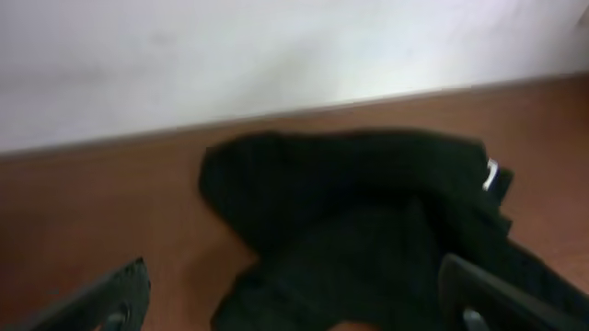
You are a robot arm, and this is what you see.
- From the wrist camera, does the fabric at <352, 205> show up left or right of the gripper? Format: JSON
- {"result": "right"}
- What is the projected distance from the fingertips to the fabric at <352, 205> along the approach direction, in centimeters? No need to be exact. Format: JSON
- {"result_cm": 25}
